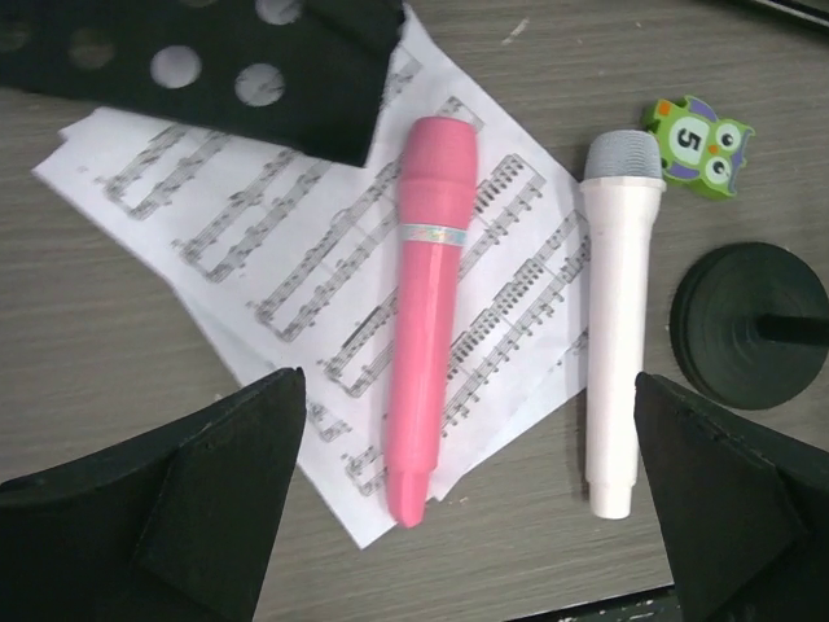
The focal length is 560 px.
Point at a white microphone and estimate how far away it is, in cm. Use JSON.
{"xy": [624, 184], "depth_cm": 31.5}
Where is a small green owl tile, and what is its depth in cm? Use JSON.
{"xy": [701, 139], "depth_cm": 35.2}
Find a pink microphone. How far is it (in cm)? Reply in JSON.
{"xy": [438, 187], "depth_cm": 30.2}
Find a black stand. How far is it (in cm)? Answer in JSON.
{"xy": [754, 329], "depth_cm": 35.9}
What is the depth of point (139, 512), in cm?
7.6
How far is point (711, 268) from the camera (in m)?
0.357
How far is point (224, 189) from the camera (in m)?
0.321
